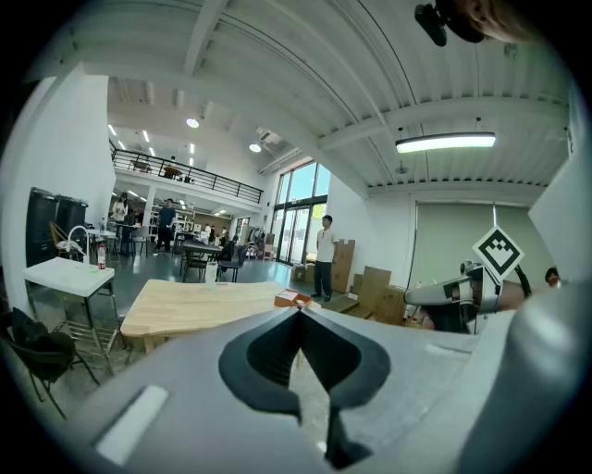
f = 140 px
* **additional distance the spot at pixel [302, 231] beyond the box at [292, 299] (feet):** 13.2
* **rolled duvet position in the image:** Not in frame.
